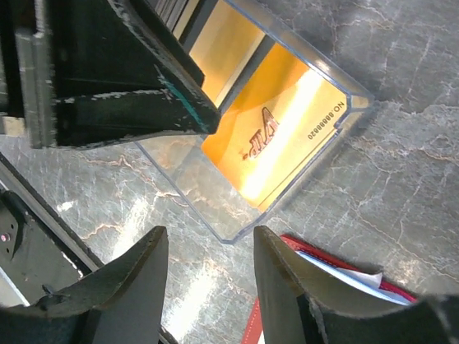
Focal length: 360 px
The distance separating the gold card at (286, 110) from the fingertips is 9 centimeters.
